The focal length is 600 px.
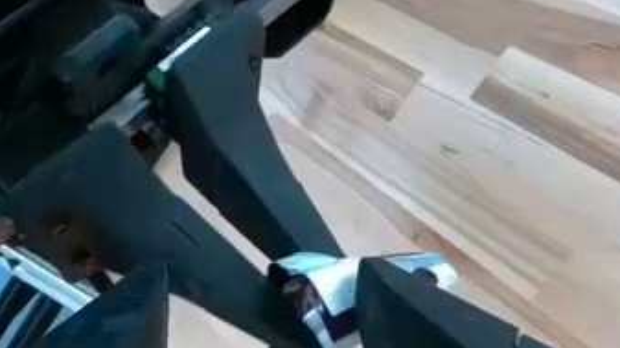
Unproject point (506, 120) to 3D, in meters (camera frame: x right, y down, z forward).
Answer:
(0.129, -0.036, 0.427)

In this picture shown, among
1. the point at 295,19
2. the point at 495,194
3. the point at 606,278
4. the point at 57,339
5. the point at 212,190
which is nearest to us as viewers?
the point at 57,339

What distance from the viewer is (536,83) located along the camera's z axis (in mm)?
424

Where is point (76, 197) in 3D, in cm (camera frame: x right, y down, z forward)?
(-5.1, 0.5, 12.4)

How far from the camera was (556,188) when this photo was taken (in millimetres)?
402

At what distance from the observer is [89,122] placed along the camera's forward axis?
142 mm

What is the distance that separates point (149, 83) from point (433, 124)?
330mm

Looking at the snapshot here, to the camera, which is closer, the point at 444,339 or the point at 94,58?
the point at 444,339

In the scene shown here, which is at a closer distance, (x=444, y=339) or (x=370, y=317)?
(x=444, y=339)

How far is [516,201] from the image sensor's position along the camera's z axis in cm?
41.1

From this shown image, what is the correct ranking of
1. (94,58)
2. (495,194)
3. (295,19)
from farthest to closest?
(495,194) > (295,19) > (94,58)

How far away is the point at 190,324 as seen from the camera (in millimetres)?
512

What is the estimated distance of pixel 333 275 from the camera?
4.62 inches

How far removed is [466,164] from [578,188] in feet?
0.23

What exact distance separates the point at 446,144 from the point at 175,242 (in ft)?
1.10

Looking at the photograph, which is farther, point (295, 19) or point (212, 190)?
point (295, 19)

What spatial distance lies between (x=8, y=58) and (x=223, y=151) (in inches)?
2.11

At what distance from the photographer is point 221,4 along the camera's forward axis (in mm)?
164

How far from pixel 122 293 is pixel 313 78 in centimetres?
44.0

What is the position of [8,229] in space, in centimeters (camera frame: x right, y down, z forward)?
(-7.1, 1.3, 13.1)

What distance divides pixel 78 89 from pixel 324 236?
2.60 inches

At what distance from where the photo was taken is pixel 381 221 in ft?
1.48

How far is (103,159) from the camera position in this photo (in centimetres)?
12.8
